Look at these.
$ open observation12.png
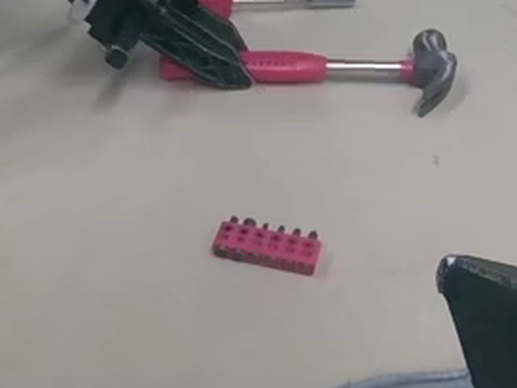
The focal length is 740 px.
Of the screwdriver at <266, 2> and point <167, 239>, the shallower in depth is point <167, 239>.
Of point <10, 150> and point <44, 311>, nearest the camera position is point <44, 311>.
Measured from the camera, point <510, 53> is 51.8 centimeters away.
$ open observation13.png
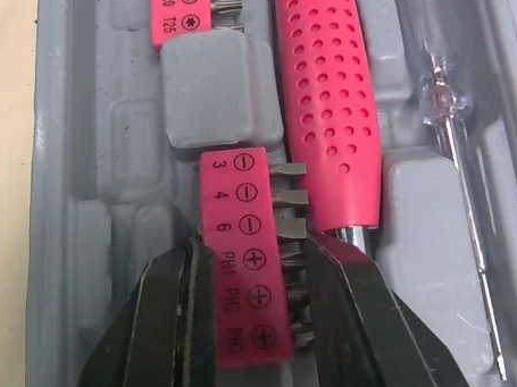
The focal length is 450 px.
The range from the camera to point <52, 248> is 9.9 centimeters.
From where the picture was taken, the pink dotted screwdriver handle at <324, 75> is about 11.1 centimeters away.
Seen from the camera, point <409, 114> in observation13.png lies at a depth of 12.1 centimeters.
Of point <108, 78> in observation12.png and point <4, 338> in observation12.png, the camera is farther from point <108, 78> in observation12.png.
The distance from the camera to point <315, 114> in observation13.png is 10.9 centimeters.
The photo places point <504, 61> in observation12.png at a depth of 50.9 centimeters.
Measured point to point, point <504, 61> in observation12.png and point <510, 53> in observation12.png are 1.2 centimeters apart.
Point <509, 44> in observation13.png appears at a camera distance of 11.4 centimeters.
